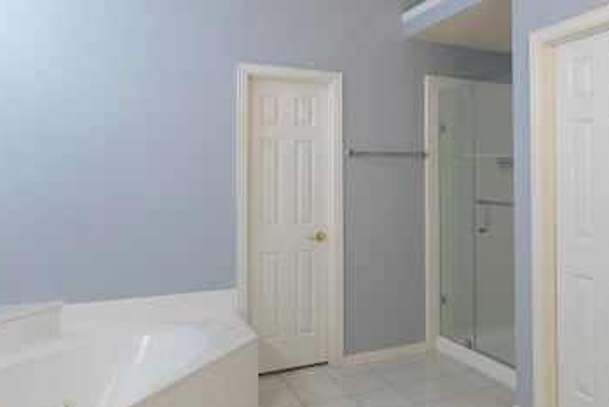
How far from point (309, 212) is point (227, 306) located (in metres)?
0.80

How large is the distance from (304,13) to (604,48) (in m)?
1.91

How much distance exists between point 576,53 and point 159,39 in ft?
7.53

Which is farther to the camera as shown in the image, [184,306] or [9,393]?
[184,306]

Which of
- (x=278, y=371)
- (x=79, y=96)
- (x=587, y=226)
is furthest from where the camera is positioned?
(x=278, y=371)

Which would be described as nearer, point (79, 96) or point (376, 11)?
point (79, 96)

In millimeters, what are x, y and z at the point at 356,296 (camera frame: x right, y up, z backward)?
(386, -636, -3420)

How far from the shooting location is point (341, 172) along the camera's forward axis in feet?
11.0

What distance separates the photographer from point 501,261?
311 centimetres

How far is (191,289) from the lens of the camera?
10.1 feet

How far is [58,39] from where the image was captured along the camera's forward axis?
2800 mm

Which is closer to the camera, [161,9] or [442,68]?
[161,9]

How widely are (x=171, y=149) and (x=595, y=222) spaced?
7.66ft

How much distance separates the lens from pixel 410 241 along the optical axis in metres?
3.54

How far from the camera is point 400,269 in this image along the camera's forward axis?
3.52 meters

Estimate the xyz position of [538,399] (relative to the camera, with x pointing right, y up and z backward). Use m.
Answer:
(1.17, -0.97, -2.34)

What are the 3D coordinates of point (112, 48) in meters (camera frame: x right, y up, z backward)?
(-1.06, 0.88, -2.89)

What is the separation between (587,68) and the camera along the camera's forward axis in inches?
82.8

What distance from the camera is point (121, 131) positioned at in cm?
292

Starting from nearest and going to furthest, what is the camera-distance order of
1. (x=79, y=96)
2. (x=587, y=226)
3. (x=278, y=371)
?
(x=587, y=226)
(x=79, y=96)
(x=278, y=371)

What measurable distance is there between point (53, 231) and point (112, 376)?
0.83m

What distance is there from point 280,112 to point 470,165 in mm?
1409

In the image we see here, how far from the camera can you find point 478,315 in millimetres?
3306
